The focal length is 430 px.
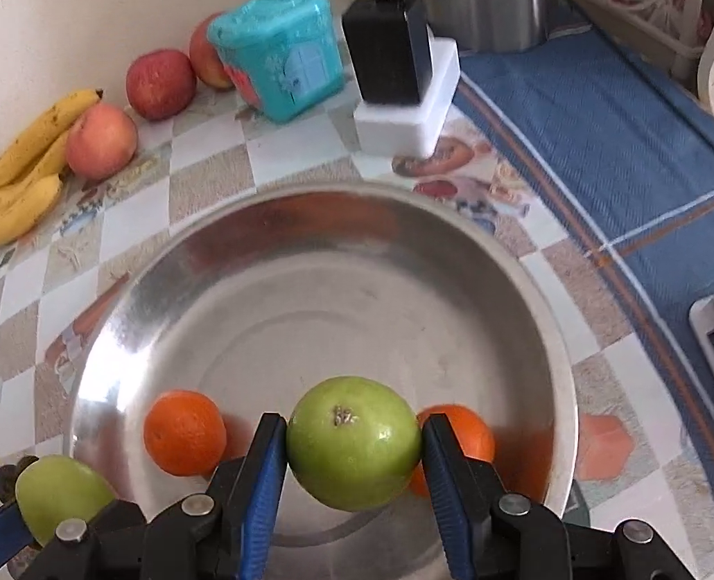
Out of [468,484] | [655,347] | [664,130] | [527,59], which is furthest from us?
[527,59]

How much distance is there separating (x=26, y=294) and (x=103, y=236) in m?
0.094

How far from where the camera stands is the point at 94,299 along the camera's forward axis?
0.258m

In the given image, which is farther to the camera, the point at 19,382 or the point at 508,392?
the point at 19,382

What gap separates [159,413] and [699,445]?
0.797 ft

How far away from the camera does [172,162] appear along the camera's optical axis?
318 mm

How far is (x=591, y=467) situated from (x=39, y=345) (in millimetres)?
351

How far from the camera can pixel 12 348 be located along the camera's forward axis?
0.841ft

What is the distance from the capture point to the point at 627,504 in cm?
13.4

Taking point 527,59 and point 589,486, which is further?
point 527,59

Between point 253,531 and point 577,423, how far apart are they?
11.3cm

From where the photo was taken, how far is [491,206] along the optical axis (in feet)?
0.747

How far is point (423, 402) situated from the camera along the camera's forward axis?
0.587ft

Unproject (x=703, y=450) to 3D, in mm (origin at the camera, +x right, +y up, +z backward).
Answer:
(157, -69, -134)

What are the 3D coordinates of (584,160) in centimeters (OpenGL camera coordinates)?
(14.3, 8.3, -23.3)

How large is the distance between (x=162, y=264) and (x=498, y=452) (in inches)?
7.57

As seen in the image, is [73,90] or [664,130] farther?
[73,90]

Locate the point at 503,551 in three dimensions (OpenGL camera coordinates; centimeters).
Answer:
(2.8, -4.9, -6.6)

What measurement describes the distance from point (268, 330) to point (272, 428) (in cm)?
10.9

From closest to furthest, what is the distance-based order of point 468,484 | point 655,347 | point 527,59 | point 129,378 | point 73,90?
point 468,484 → point 655,347 → point 129,378 → point 527,59 → point 73,90

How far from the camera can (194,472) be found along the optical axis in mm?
163

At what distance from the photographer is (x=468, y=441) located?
138 millimetres

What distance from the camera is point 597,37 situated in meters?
0.313
